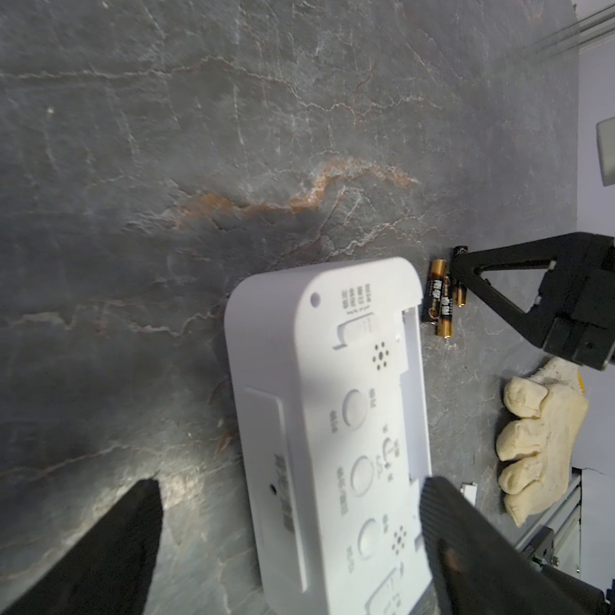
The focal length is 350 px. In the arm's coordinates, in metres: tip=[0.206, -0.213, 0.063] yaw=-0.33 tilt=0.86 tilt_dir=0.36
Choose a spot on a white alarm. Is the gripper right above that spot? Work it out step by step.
White alarm: pixel (322, 325)
Going straight down, the gripper lands at: (198, 450)
Offset right in the image ≈ 0.015 m
Offset up in the image ≈ 0.044 m
Image right, in the arm's axes = (cos(yaw), sin(yaw)) = (cos(-0.33), sin(-0.33)) = (0.946, -0.324)
Image up, in the arm's axes = (-sin(yaw), cos(yaw)) = (0.324, 0.946)
Move = offset right × image right + offset up × image up = 0.015 × (0.946, -0.324) + 0.044 × (0.324, 0.946) = (0.028, 0.037) m
New position = tip + move = (0.206, -0.213) + (0.028, 0.037) = (0.234, -0.176) m
Length of the move = √(0.028² + 0.037²) = 0.046 m
Lined up (within 0.02 m)? 0.046 ≥ 0.02, so no
